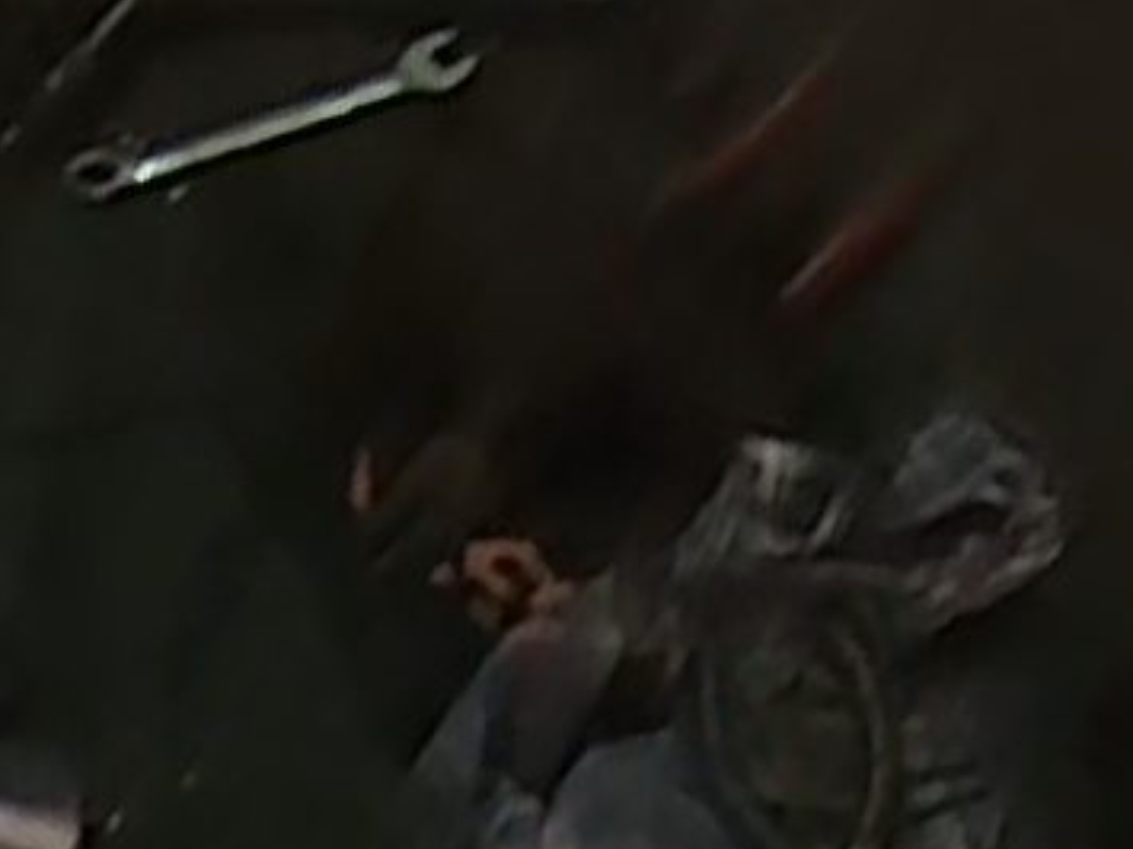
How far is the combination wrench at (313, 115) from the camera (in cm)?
82.5
